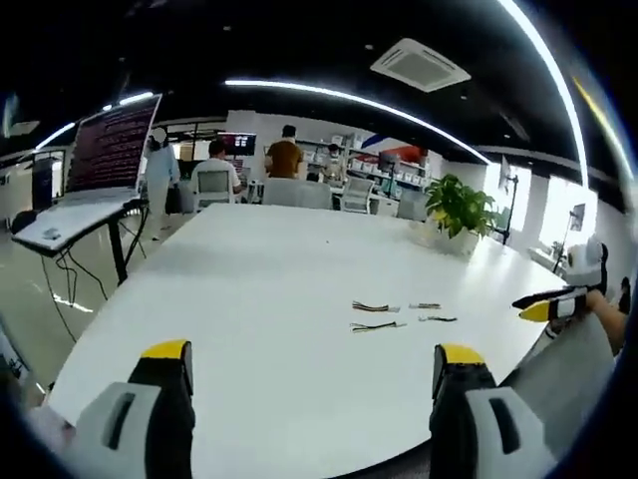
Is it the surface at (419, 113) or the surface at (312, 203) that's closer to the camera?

the surface at (312, 203)

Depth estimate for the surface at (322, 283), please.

42 cm

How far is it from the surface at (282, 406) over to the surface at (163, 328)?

20 cm

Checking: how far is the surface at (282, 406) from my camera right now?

17 cm

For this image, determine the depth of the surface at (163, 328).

22 cm

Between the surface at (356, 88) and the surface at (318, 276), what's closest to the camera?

the surface at (318, 276)

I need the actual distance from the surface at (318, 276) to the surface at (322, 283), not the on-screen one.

3 cm

